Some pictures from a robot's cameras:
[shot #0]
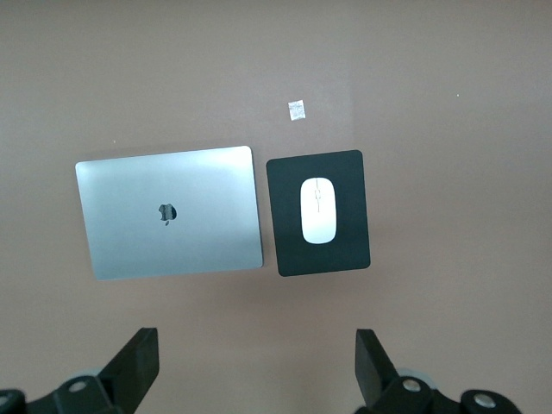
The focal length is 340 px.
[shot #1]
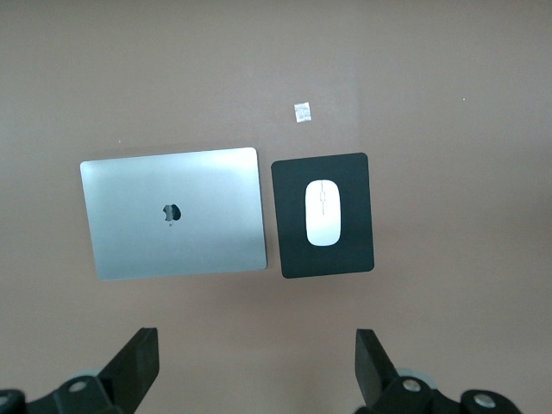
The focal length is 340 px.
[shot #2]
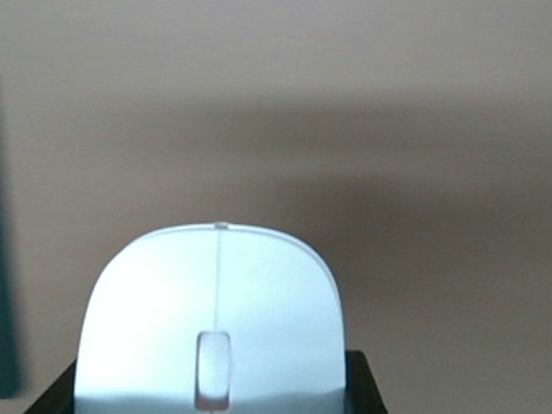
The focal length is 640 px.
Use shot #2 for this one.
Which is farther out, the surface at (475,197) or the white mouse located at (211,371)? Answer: The surface at (475,197).
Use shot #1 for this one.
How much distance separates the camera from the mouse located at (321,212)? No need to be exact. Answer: 57 cm.
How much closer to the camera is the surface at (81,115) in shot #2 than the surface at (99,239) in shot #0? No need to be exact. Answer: 23 cm.
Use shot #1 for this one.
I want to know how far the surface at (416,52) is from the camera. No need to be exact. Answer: 53 cm.
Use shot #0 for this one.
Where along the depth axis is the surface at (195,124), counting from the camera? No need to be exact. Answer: 56 cm.
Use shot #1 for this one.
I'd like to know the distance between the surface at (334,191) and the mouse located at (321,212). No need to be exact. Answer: 4 cm.
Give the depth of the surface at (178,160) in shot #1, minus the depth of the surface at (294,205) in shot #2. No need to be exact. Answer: 19 cm.
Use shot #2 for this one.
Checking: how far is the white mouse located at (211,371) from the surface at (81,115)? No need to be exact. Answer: 24 cm.
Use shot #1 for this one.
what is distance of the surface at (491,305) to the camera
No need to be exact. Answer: 59 cm.
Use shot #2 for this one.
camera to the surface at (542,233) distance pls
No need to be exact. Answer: 37 cm.
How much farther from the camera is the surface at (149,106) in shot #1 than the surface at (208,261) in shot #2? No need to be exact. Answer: 41 cm.
